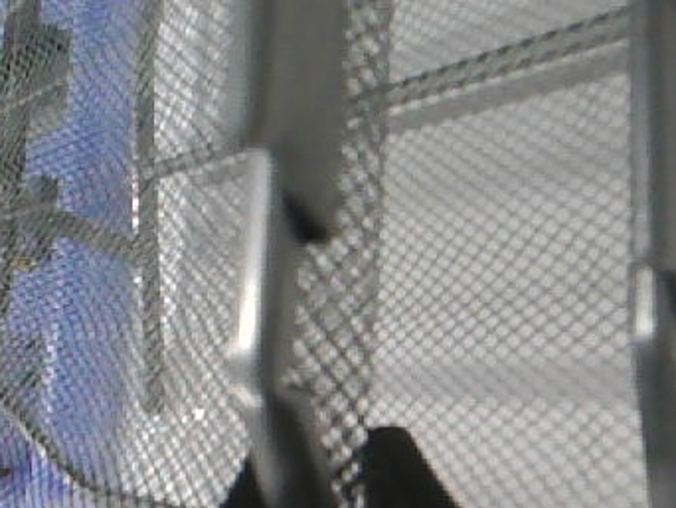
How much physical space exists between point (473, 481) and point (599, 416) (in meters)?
0.040

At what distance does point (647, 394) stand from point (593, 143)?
0.100 meters

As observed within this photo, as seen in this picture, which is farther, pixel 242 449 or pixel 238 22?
pixel 242 449

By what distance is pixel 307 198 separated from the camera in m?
0.084

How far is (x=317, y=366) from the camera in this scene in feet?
0.305

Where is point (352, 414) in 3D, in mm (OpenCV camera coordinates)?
(2, 17, 101)

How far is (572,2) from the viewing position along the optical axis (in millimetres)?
220

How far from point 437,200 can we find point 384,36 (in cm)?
14.6

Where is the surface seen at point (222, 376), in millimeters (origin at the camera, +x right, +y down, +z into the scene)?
(-33, 35, 280)

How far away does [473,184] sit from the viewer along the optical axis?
9.49 inches

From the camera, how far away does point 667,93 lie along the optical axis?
123mm

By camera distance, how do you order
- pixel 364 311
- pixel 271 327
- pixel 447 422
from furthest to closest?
pixel 447 422 > pixel 364 311 > pixel 271 327

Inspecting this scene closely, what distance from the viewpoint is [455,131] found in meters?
0.247

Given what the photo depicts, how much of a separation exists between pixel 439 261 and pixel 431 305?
0.011 m

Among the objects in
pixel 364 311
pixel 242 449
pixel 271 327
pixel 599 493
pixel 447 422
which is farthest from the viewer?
pixel 242 449

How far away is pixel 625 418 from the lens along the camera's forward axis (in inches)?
8.01

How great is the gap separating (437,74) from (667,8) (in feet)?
0.428

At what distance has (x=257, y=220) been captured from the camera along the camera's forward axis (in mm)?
84

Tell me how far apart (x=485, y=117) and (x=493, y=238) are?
30 mm

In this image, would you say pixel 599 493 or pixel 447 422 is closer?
pixel 599 493

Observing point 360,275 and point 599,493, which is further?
point 599,493

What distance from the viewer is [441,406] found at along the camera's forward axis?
24.5 centimetres

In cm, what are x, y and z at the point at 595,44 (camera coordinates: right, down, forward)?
(5.6, -4.6, 21.3)
